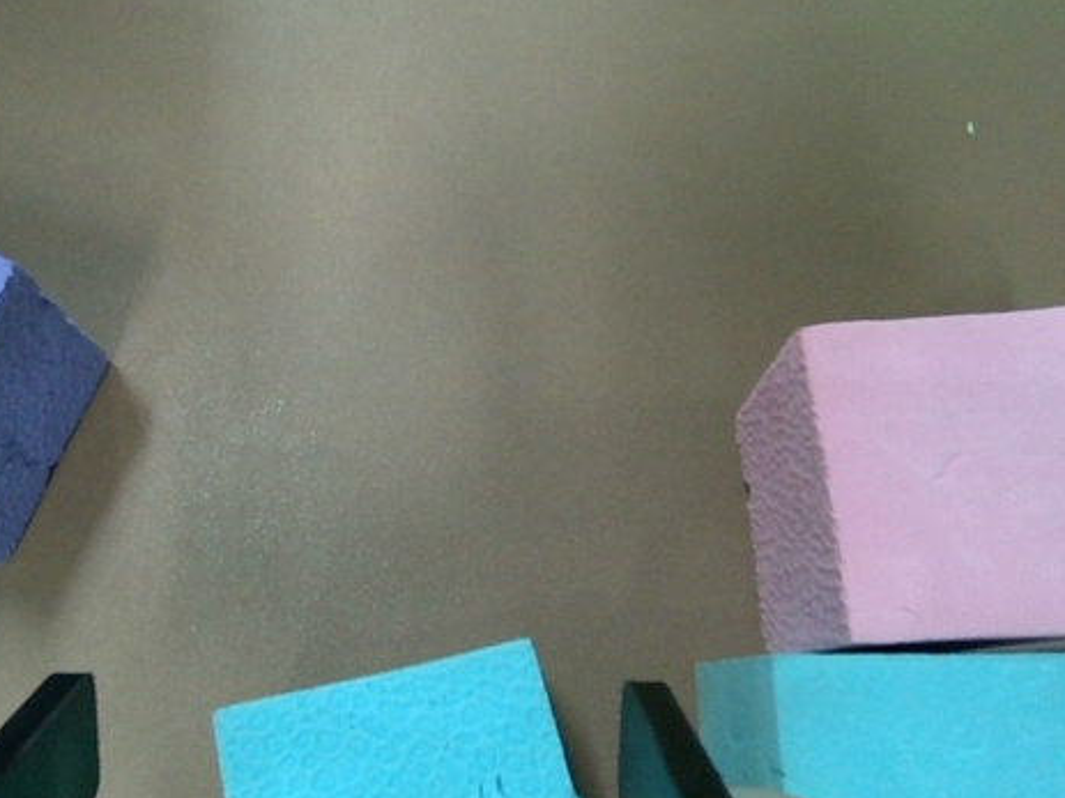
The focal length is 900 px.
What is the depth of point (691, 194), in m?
0.244
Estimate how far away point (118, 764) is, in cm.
20.3
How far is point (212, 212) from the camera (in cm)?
24.8
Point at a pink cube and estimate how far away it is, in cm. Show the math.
Position in the image: (944, 470)
Opposite edges: (938, 318), (952, 639)
Size in the image = √((952 − 938)² + (639 − 318)²) = 321 px
True size ≈ 5.9 cm
Distance = focal length × true size ÷ size in the image = 900 × 5.9 ÷ 321 = 16.5 cm
